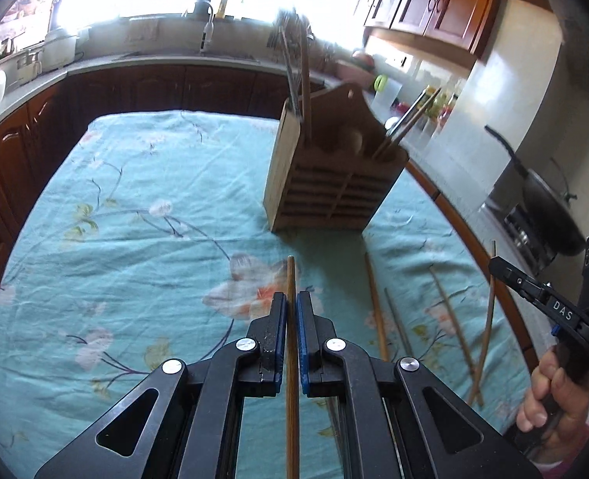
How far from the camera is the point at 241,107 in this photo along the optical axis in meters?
1.08

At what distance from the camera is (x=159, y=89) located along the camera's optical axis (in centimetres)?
86.3

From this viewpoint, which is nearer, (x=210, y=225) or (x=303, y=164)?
(x=303, y=164)

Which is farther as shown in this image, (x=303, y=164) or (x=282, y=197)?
(x=282, y=197)

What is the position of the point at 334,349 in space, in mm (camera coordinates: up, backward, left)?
(-34, -69, -13)

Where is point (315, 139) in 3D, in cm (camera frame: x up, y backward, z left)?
(11.0, -24.8, -2.3)

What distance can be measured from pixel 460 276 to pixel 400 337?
0.21 meters

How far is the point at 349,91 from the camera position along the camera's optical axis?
235 mm

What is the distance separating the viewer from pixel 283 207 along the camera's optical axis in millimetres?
262

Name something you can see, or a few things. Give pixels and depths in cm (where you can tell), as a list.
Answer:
- wooden chopstick [291, 278]
- teal floral cloth [152, 200]: 26.1 cm

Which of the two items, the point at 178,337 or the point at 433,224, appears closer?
the point at 178,337

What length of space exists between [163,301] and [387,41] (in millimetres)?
2019

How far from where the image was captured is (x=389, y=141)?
0.27 metres

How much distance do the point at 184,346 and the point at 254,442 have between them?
0.10 meters

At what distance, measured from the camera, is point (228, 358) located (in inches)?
2.52

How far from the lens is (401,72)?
1.18 metres

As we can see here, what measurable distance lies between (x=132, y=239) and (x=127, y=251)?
17 millimetres

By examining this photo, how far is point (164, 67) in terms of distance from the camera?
789 mm
